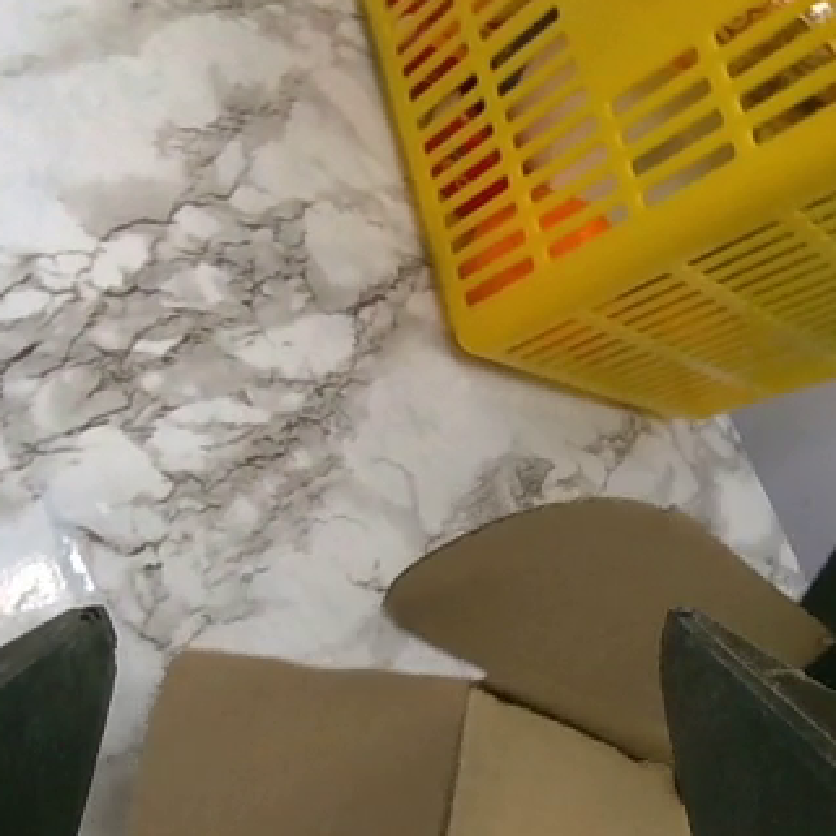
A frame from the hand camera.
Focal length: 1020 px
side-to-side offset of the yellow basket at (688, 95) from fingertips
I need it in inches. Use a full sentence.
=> The sideways correction needed to align the end effector with the yellow basket at (688, 95) is 4 in right.
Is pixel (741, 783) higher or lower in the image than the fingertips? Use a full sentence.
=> Pixel (741, 783) is lower in the image.
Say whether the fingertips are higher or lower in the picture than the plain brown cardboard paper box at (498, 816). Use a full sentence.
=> In the picture, the fingertips appear higher than the plain brown cardboard paper box at (498, 816).
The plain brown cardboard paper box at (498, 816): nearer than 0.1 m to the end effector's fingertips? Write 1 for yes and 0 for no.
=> 1
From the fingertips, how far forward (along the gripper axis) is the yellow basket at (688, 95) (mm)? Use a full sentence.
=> To be level with the yellow basket at (688, 95), the gripper must still advance 303 mm.
